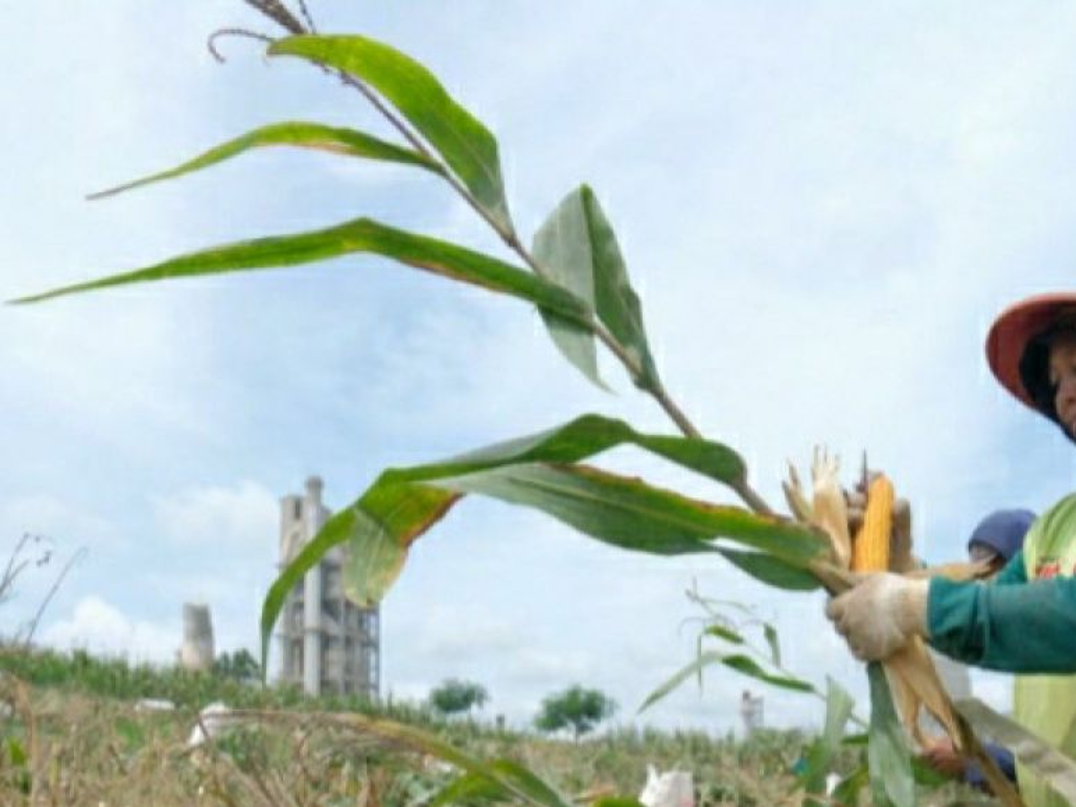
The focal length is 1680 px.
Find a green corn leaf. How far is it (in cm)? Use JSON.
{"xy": [335, 248], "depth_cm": 205.5}
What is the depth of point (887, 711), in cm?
220.3
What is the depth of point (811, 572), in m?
2.233
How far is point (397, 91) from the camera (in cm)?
213.1
